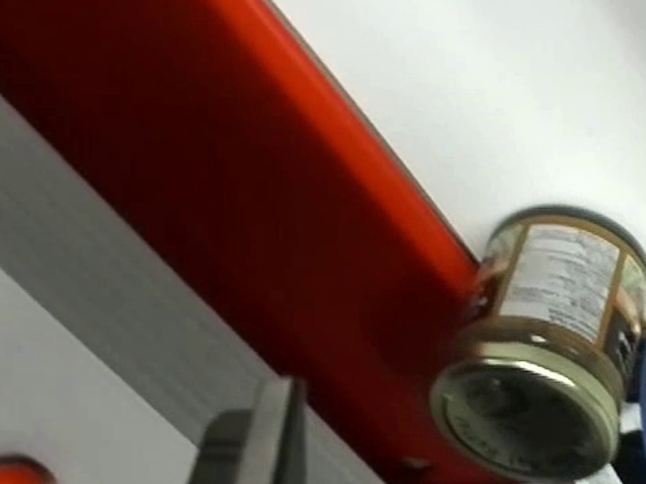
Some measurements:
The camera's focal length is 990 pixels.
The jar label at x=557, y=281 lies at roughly thirty-eight centimetres from the camera.
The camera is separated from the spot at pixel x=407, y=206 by forty-two centimetres.
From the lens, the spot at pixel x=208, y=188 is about forty-five centimetres away.
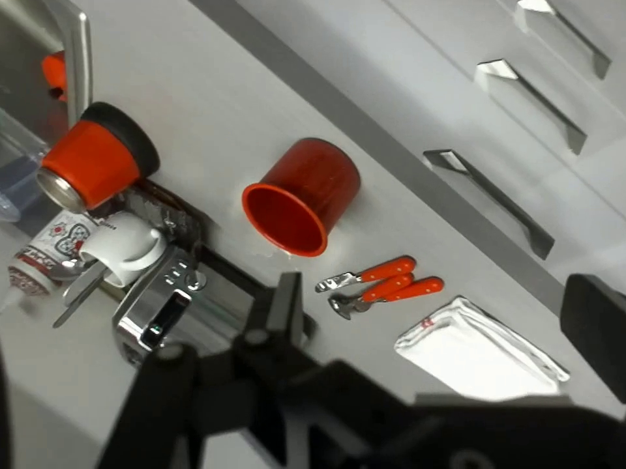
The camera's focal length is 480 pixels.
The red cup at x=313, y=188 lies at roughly forty-two centimetres from the camera.
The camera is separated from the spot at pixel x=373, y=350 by seventy-four centimetres.
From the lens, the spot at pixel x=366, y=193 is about forty-eight centimetres away.
